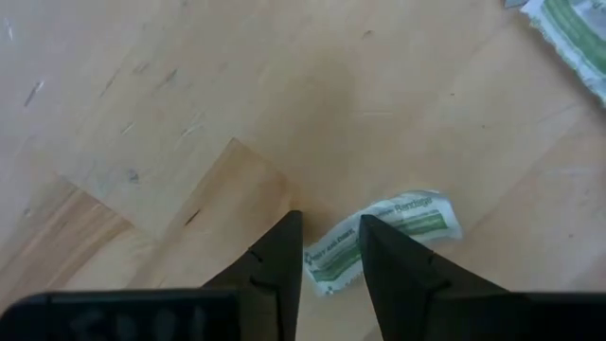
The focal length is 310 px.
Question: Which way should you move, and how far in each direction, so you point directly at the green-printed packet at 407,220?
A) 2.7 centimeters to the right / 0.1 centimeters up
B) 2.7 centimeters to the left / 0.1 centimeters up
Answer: A)

